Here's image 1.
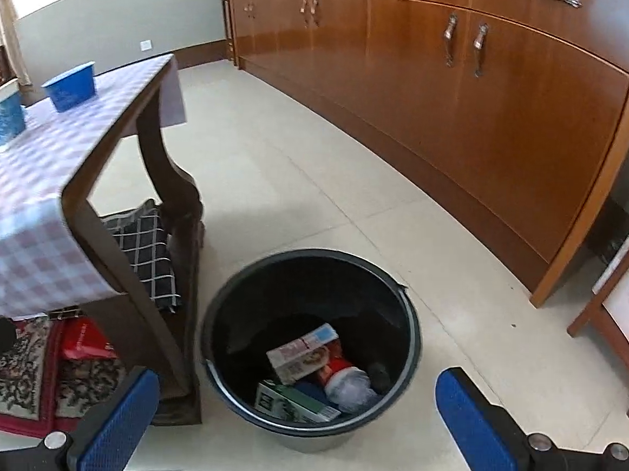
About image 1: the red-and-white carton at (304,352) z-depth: 491 mm.
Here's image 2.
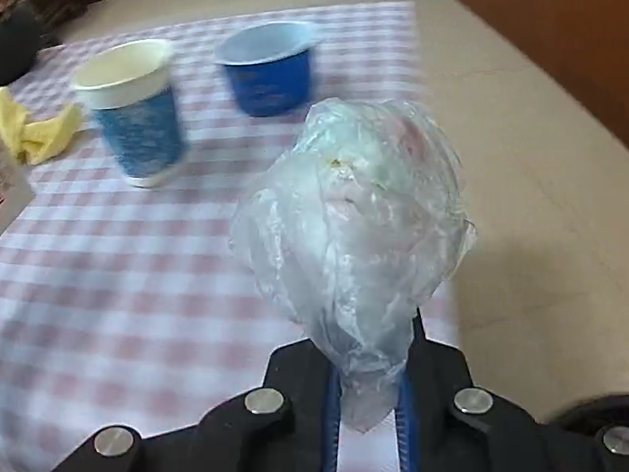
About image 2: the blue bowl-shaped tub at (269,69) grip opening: 67 mm.
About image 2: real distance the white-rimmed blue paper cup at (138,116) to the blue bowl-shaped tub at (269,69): 105 mm.
